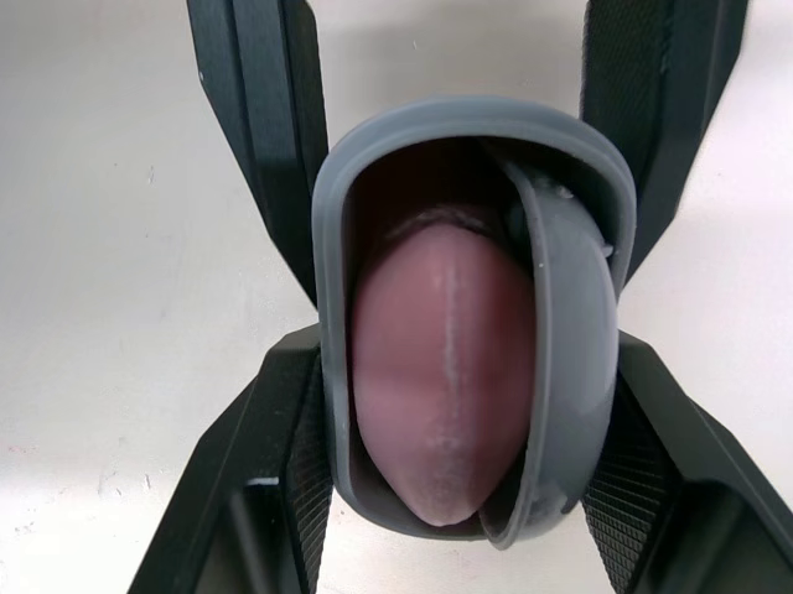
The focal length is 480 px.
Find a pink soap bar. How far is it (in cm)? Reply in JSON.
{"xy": [444, 306], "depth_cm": 5.5}
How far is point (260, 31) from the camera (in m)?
0.062
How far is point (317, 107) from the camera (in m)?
0.073
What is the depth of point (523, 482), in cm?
6.0
